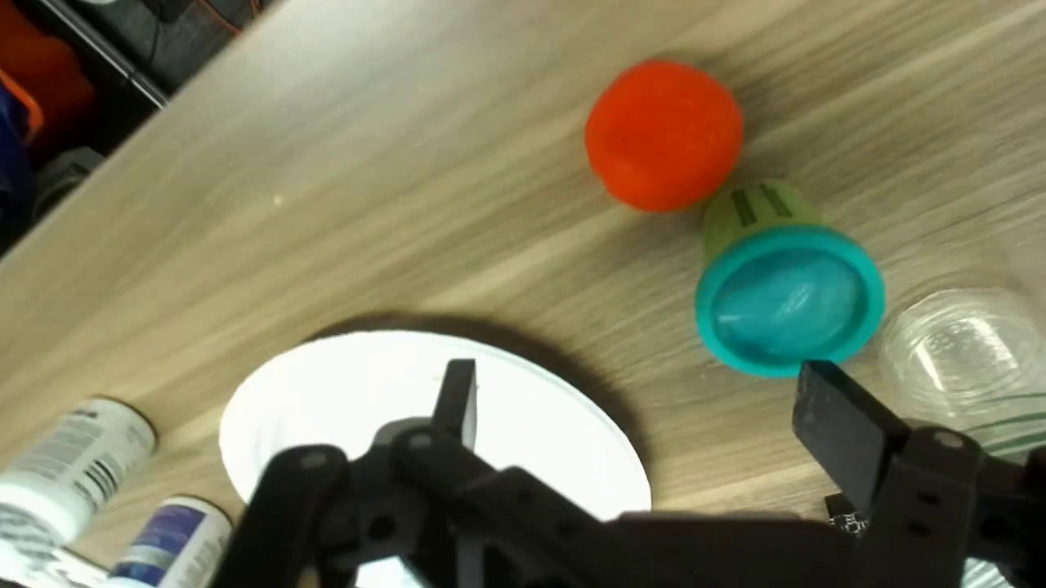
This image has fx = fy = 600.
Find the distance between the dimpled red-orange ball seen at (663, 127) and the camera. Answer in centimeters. 16.3 cm.
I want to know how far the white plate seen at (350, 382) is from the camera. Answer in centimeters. Depth: 29.2 cm.
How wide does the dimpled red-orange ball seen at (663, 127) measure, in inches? Approximately 1.7 in.
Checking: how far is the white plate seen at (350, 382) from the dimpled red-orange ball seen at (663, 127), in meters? Looks like 0.198 m.
